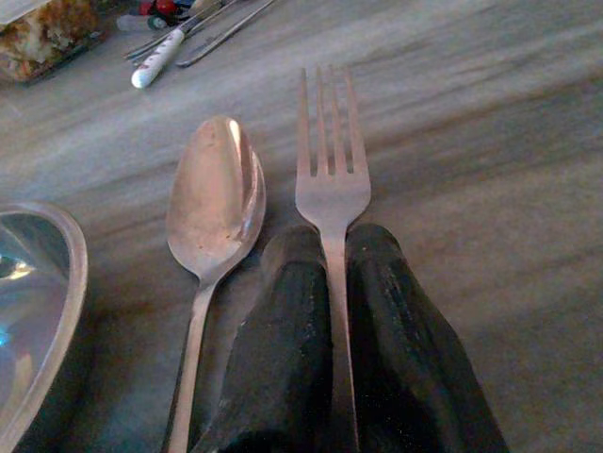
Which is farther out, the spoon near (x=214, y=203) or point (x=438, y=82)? point (x=438, y=82)
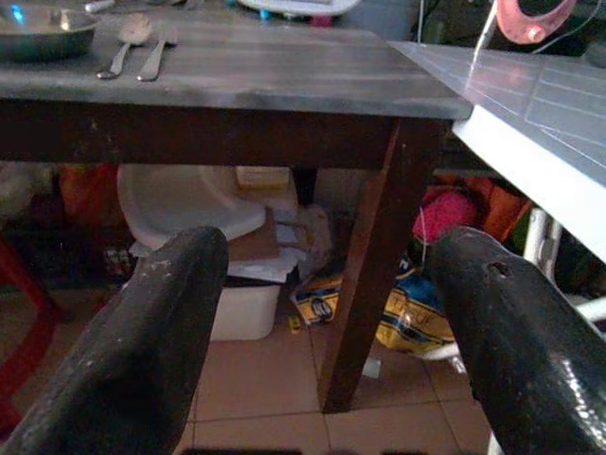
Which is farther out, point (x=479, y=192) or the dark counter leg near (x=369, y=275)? point (x=479, y=192)
